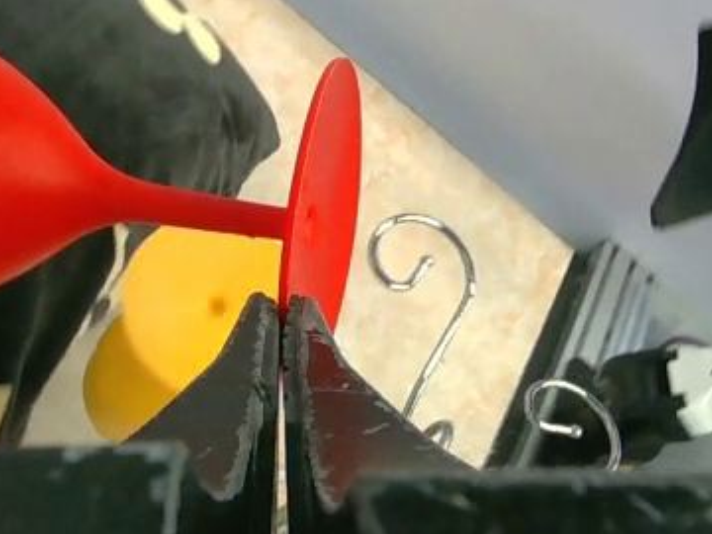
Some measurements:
### Is the point at 82,155 less than 70 mm out from the lens?
no

### Depth to the point at 487,190, please. [mm]
972

### How far does the camera sit from the point at 339,422? [mm]
88

